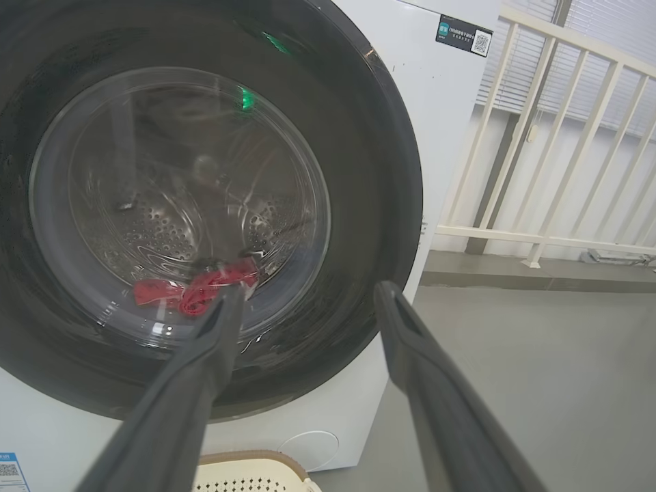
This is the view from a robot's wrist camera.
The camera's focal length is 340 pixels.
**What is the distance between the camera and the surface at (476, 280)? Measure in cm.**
142.4

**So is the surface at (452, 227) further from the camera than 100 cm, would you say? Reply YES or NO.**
YES

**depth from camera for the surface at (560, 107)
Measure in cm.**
134.3

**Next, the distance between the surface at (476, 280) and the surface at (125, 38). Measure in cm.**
144.9

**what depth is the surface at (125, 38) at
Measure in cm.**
24.9

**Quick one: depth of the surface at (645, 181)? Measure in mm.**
1601

